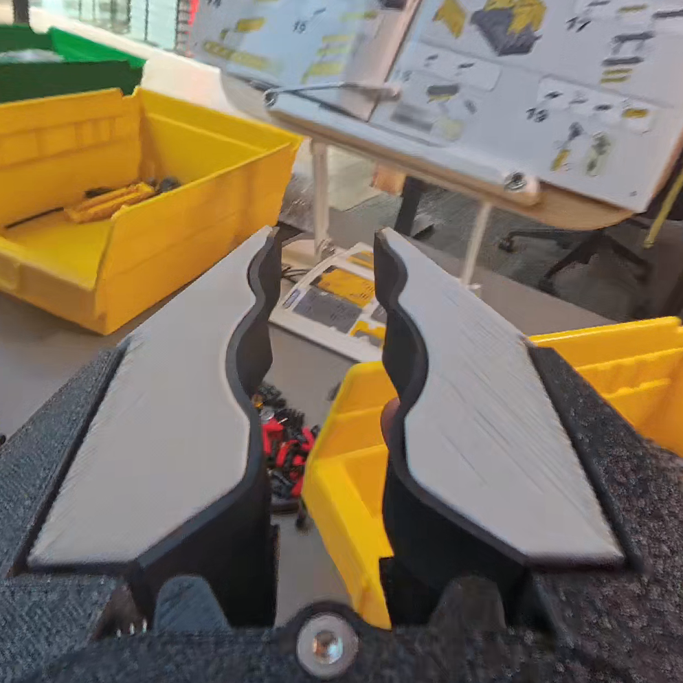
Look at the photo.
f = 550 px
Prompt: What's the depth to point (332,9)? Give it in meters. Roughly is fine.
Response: Around 0.37m.

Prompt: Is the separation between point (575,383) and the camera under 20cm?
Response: Yes.

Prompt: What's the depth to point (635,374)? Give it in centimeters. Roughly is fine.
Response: Around 37cm.

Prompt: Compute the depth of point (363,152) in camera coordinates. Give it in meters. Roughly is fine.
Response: Around 0.39m.

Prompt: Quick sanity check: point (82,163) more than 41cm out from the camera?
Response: Yes.

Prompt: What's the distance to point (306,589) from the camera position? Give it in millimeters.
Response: Around 279mm.

